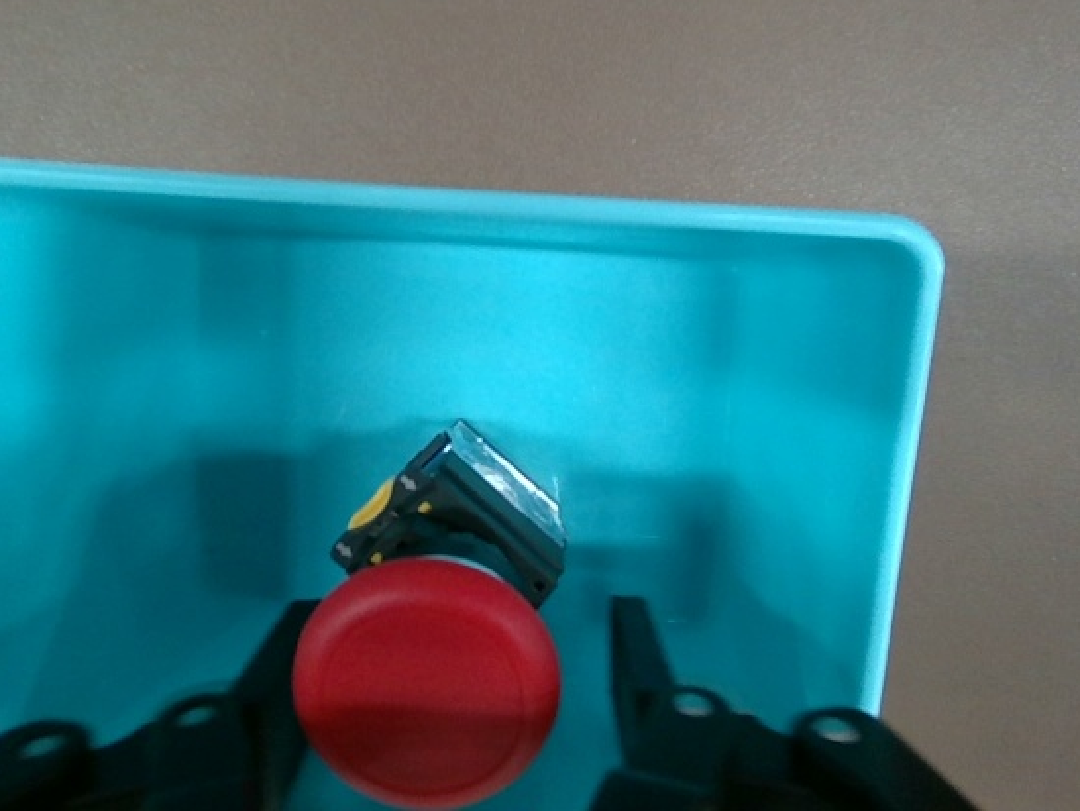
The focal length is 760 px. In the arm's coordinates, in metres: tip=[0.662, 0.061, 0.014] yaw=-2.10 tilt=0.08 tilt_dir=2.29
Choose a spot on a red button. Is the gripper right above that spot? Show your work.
Red button: pixel (425, 668)
Spot straight below the gripper: (476, 586)
Offset right in the image ~ -0.001 m
Offset up in the image ~ 0.027 m (measured in the arm's xy plane; from this camera angle, the point appears below the landing spot)
Image right, in the arm's axes = (cos(yaw), sin(yaw)) = (cos(-2.10), sin(-2.10)) = (-0.505, -0.863)
Image up, in the arm's axes = (-sin(yaw), cos(yaw)) = (0.863, -0.505)
Move = offset right * image right + offset up * image up = -0.001 * (-0.505, -0.863) + 0.027 * (0.863, -0.505) = (0.024, -0.013) m
Goal = tip + move = (0.662, 0.061) + (0.024, -0.013) = (0.686, 0.048) m
Length of the move = sqrt(0.024**2 + (-0.013)**2) = 0.027 m
Lined up (within 0.02 m)? 0.027 >= 0.02, so no
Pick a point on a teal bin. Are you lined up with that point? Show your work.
Teal bin: pixel (185, 364)
Spot straight below the gripper: (476, 586)
Offset right in the image ~ -0.066 m
Offset up in the image ~ 0.058 m
Image right, in the arm's axes = (cos(yaw), sin(yaw)) = (cos(-2.10), sin(-2.10)) = (-0.505, -0.863)
Image up, in the arm's axes = (-sin(yaw), cos(yaw)) = (0.863, -0.505)
Move = offset right * image right + offset up * image up = -0.066 * (-0.505, -0.863) + 0.058 * (0.863, -0.505) = (0.083, 0.028) m
Goal = tip + move = (0.662, 0.061) + (0.083, 0.028) = (0.745, 0.089) m
Length of the move = sqrt(0.083**2 + 0.028**2) = 0.088 m
Lined up (within 0.02 m)? 0.088 >= 0.02, so no
